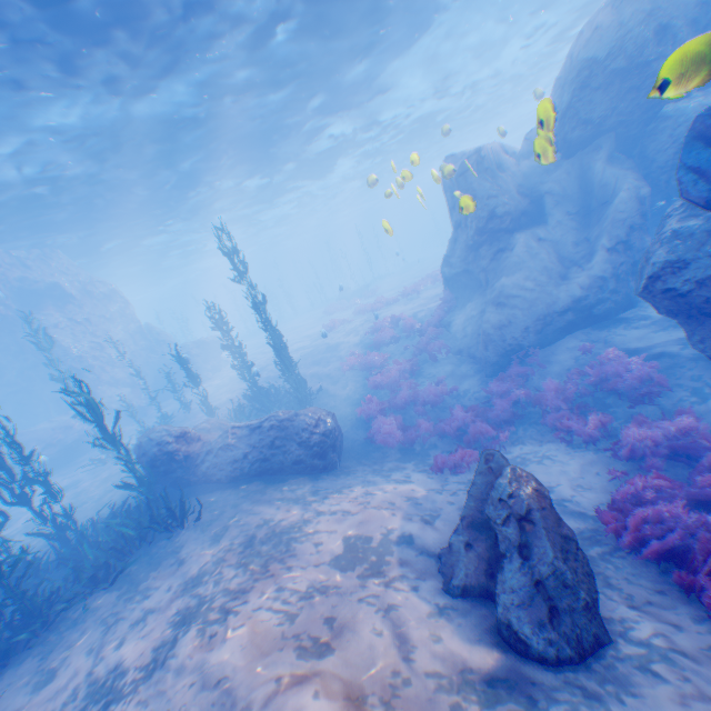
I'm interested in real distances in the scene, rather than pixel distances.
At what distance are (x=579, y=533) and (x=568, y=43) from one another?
3643 cm

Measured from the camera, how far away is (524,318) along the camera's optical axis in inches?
498

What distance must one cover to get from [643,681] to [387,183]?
60.2 meters

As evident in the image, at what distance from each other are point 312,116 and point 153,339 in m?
20.6

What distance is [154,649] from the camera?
17.3ft

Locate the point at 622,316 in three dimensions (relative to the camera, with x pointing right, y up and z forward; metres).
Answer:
(9.02, 1.33, 12.01)

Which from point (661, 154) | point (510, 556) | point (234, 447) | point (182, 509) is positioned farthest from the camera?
point (661, 154)

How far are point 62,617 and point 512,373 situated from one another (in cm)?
1355

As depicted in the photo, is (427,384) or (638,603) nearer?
(638,603)

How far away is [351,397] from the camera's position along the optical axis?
656 inches

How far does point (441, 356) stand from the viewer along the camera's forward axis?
52.7 ft

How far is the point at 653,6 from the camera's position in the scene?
34.4ft

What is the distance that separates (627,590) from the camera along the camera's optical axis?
4.95 metres

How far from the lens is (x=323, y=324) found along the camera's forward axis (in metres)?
27.8

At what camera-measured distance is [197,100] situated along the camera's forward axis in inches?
589

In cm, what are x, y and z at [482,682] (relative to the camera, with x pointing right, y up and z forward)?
(131, -337, 366)

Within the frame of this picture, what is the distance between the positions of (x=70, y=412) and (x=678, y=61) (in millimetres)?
27056

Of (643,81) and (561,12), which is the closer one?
(643,81)

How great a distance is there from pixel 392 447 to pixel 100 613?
8448mm

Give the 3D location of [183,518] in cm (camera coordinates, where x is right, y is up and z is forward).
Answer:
(-448, -425, 929)

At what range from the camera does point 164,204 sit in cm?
2508

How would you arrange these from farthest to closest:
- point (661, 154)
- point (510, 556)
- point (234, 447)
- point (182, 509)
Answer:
point (661, 154), point (234, 447), point (182, 509), point (510, 556)

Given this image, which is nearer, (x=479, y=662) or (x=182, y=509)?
(x=479, y=662)
